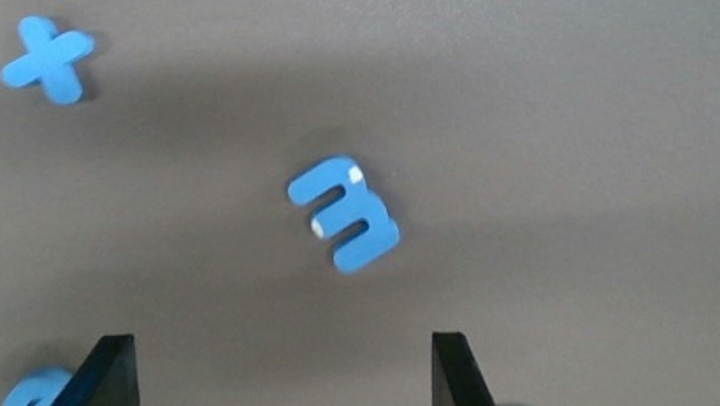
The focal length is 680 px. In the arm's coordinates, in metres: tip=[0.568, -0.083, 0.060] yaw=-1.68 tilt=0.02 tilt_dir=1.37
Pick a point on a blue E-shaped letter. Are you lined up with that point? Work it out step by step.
Blue E-shaped letter: at (345, 211)
Spot straight below the gripper: (298, 266)
Gap right in the picture ~ 0.016 m
Gap up in the picture ~ 0.020 m
Picture right, in the arm's axes = (cos(yaw), sin(yaw)) = (cos(-1.68), sin(-1.68)) = (-0.109, -0.994)
Picture up, in the arm's axes = (-sin(yaw), cos(yaw)) = (0.994, -0.109)
Move = gap right * picture right + gap up * picture up = 0.016 * (-0.109, -0.994) + 0.020 * (0.994, -0.109) = (0.018, -0.018) m
Goal = tip + move = (0.568, -0.083) + (0.018, -0.018) = (0.586, -0.101) m
Distance to move = sqrt(0.018**2 + (-0.018)**2) = 0.025 m
Lined up (within 0.02 m)? 0.025 >= 0.02, so no
